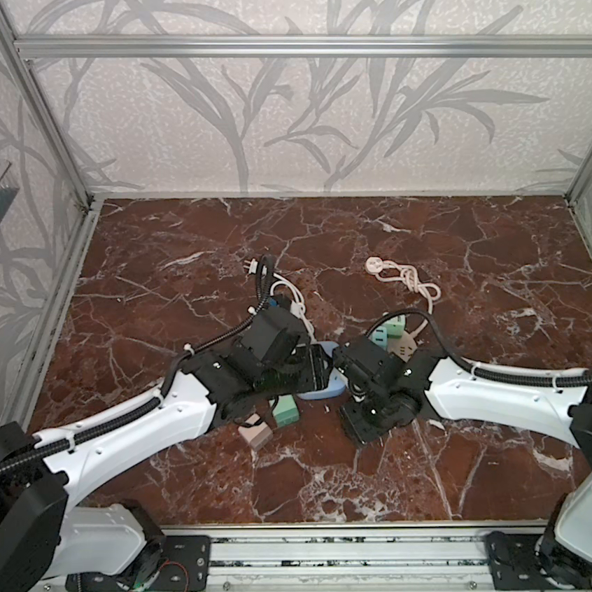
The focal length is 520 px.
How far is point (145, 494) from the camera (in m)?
0.820
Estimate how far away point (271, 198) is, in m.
1.246
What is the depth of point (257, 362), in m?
0.633
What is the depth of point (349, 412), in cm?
77.9
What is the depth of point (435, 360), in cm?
63.7
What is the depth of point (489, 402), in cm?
55.9
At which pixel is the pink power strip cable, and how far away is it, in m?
(386, 271), 1.094 m
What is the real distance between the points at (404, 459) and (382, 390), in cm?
24.5
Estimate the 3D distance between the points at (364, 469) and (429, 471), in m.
0.106
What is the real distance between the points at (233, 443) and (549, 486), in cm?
51.8
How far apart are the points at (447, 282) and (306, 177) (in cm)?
41.7
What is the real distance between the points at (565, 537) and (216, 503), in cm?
49.5
